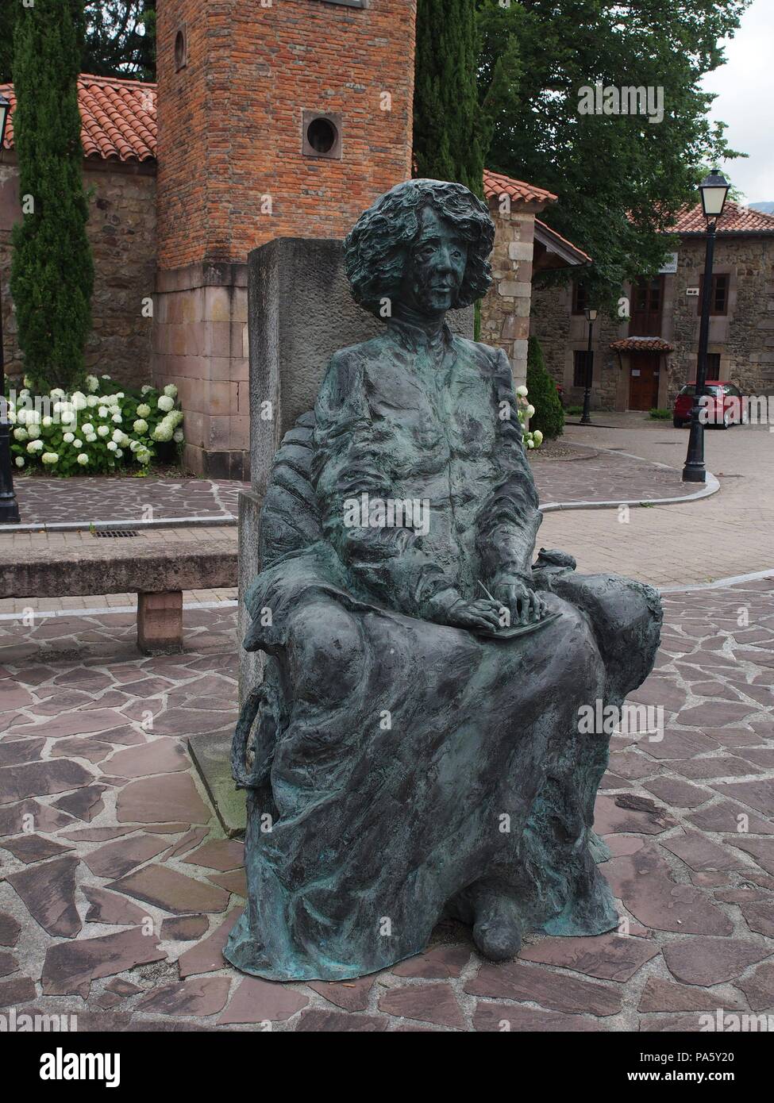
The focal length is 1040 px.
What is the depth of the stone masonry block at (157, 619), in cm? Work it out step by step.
Opposite edges: (159, 592), (159, 654)
Actual size ≈ 36.6 cm
Apparent size = 654 − 592 = 62 px
Depth = focal length × actual size / apparent size = 1040 × 36.6 / 62 = 613.9 cm
